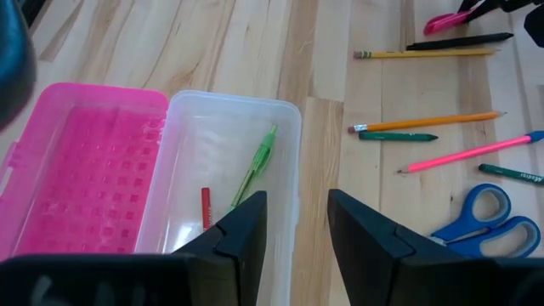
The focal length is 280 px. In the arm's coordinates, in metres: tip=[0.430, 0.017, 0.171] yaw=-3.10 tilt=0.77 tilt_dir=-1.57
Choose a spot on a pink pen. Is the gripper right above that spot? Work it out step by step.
Pink pen: pixel (529, 138)
Spot straight below the gripper: (278, 246)
Error right in the image ≈ 0.283 m
Error up in the image ≈ 0.115 m
Image right, in the arm's axes = (cos(yaw), sin(yaw)) = (cos(-3.10), sin(-3.10)) = (-0.999, -0.042)
Image up, in the arm's axes = (-sin(yaw), cos(yaw)) = (0.042, -0.999)
Move = error right × image right + error up × image up = 0.283 × (-0.999, -0.042) + 0.115 × (0.042, -0.999) = (-0.278, -0.127) m
New position = tip + move = (0.430, 0.017) + (-0.278, -0.127) = (0.152, -0.110) m
Distance to move = √((-0.278)² + (-0.127)²) = 0.306 m
Lined up (within 0.02 m)? 0.306 ≥ 0.02, so no
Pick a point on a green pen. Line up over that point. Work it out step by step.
Green pen: pixel (261, 157)
Spot straight below the gripper: (278, 246)
Error right in the image ≈ -0.018 m
Error up in the image ≈ 0.087 m
Image right, in the arm's axes = (cos(yaw), sin(yaw)) = (cos(-3.10), sin(-3.10)) = (-0.999, -0.042)
Image up, in the arm's axes = (-sin(yaw), cos(yaw)) = (0.042, -0.999)
Move = error right × image right + error up × image up = -0.018 × (-0.999, -0.042) + 0.087 × (0.042, -0.999) = (0.022, -0.086) m
New position = tip + move = (0.430, 0.017) + (0.022, -0.086) = (0.452, -0.069) m
Distance to move = √(0.022² + (-0.086)²) = 0.089 m
Lined up to begin with (within 0.02 m)? 0.089 ≥ 0.02, so no
